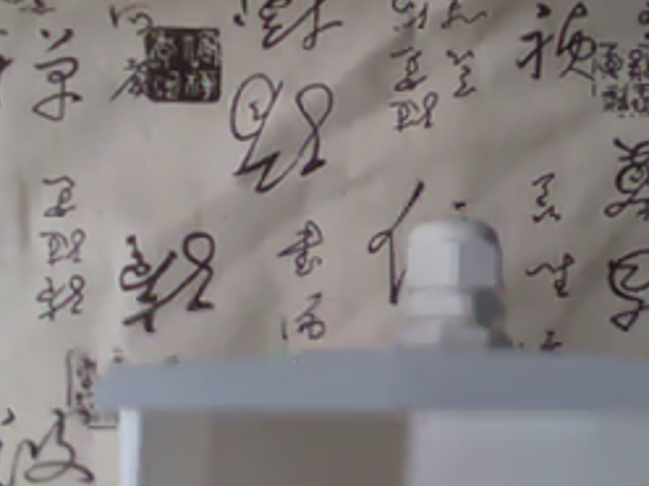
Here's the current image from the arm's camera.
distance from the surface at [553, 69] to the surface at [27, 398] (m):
0.245
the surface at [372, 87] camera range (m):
0.475
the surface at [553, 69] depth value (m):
0.474
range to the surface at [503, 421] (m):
0.350
